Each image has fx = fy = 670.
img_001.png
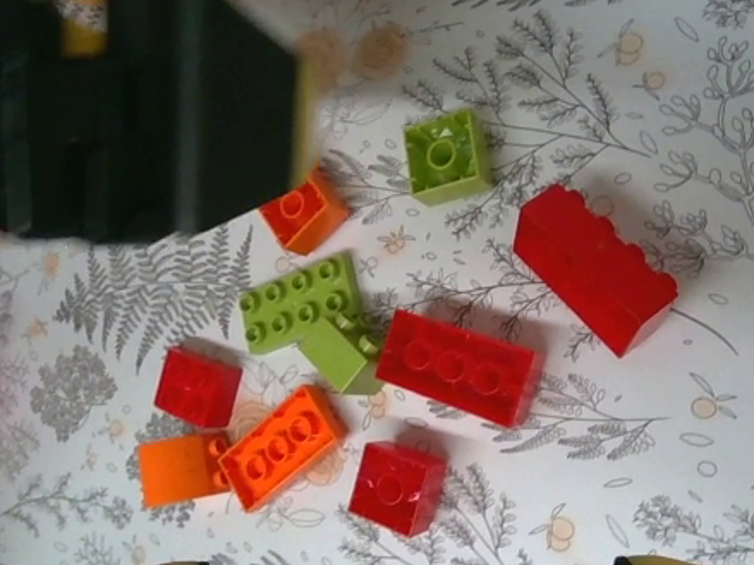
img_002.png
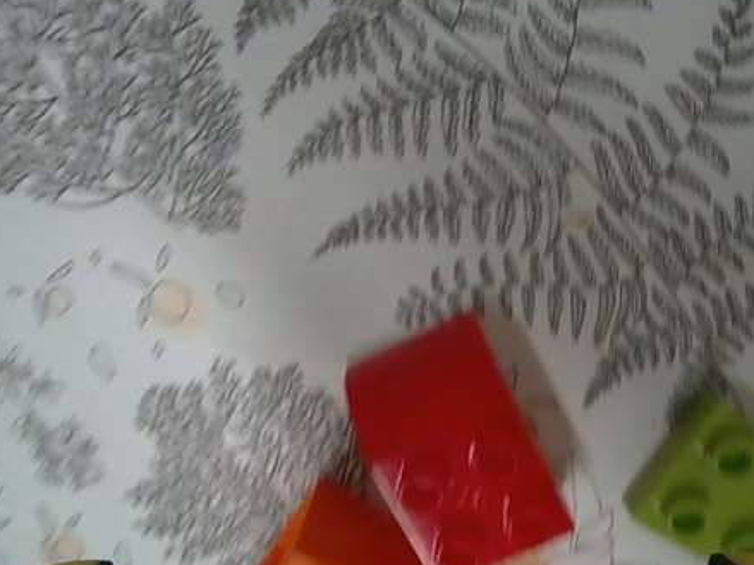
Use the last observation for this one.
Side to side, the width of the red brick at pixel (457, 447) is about 1.3 inches.
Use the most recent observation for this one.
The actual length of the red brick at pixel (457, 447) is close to 2.0 inches.
